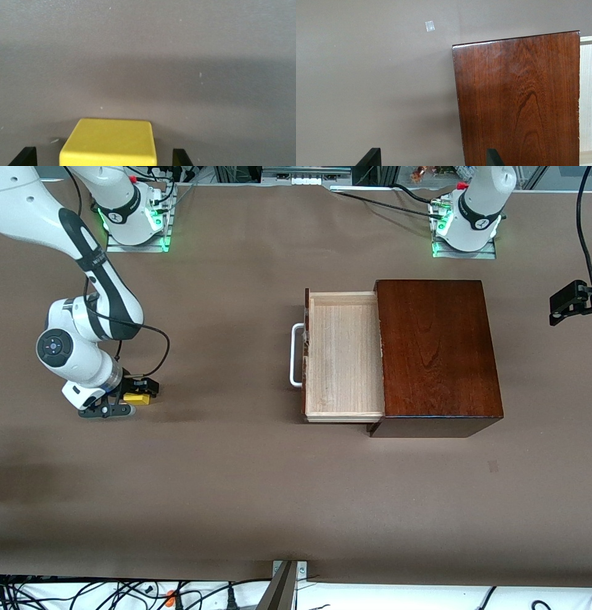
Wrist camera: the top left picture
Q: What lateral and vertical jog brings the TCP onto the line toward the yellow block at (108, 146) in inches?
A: 0.1 inches to the right, 0.9 inches up.
